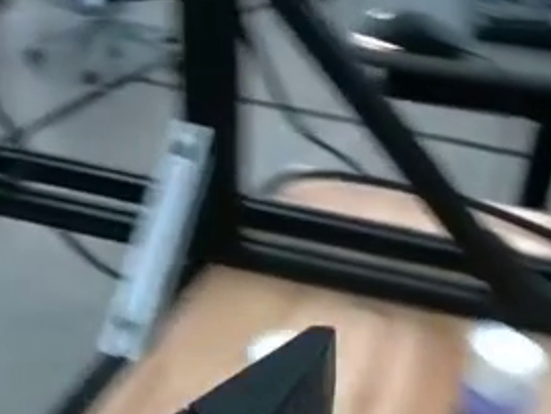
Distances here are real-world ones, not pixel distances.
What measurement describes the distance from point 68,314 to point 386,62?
4.090 feet

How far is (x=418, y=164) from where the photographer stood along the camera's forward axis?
40.9 centimetres

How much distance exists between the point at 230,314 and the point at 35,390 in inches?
47.12

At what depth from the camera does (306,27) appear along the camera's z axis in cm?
39.9

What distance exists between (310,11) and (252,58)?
0.189 ft

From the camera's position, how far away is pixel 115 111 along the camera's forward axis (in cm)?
285.4

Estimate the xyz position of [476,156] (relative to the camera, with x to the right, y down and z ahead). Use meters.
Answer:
(0.762, -0.194, 2.457)

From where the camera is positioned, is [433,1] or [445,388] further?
[433,1]

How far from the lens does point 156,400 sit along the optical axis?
1.282ft

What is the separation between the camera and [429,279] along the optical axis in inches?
18.18

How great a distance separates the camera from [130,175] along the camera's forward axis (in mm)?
581

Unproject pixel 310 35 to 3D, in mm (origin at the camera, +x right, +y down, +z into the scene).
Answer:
(22, -100, 399)

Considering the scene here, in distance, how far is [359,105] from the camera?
406mm

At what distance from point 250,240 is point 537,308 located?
0.213 m

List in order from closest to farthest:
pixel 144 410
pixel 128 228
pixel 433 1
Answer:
pixel 144 410 → pixel 128 228 → pixel 433 1

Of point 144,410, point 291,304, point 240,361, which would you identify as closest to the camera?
point 144,410

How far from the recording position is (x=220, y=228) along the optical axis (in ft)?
1.605

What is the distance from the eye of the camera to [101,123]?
274.8 cm

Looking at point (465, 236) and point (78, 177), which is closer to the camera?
point (465, 236)

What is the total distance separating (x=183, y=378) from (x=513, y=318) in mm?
219

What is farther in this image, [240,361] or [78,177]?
[78,177]

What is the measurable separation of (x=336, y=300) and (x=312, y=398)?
0.387m

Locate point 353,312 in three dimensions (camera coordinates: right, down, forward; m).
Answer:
(0.055, 0.073, 0.459)
